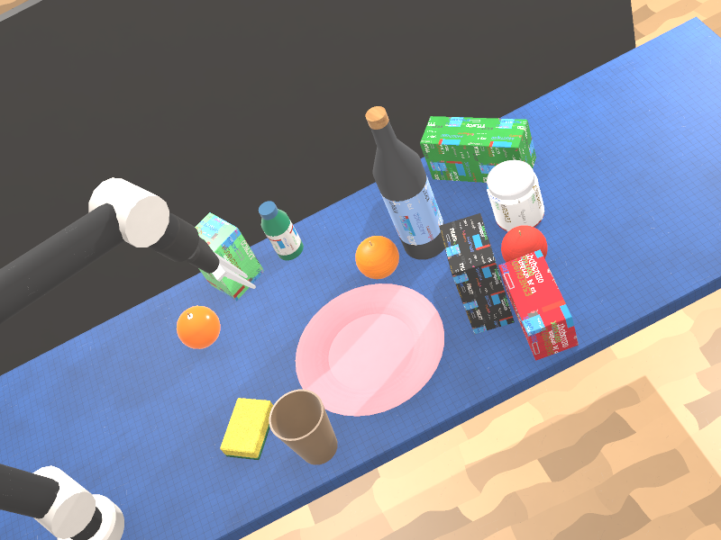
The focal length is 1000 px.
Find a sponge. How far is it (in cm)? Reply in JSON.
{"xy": [247, 429], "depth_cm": 150.5}
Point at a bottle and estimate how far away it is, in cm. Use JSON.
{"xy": [406, 190], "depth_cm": 150.3}
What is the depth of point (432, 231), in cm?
158.9
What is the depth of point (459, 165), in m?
1.68
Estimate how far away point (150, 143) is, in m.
1.86
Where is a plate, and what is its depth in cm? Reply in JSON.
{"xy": [370, 349], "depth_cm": 155.4}
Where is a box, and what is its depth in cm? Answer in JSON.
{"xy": [539, 305], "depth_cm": 142.5}
